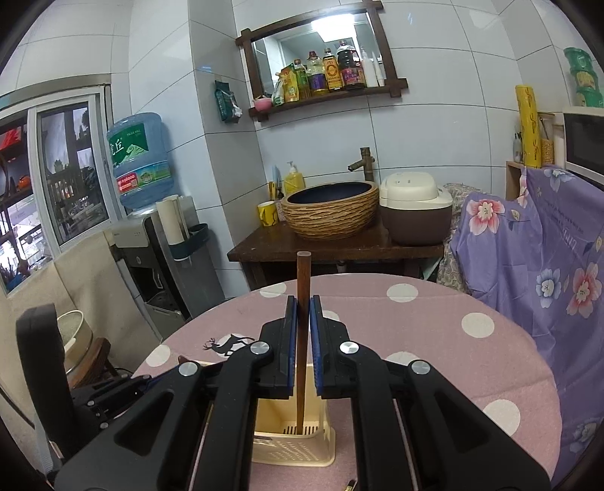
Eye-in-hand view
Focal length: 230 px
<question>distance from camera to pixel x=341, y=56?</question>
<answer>74 centimeters</answer>
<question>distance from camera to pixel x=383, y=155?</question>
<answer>98 centimeters</answer>
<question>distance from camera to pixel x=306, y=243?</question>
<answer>83 centimeters</answer>
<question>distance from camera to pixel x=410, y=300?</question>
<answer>44 centimeters</answer>
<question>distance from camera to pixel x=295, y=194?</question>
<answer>97 centimeters</answer>
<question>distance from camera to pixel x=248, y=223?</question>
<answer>105 centimeters</answer>
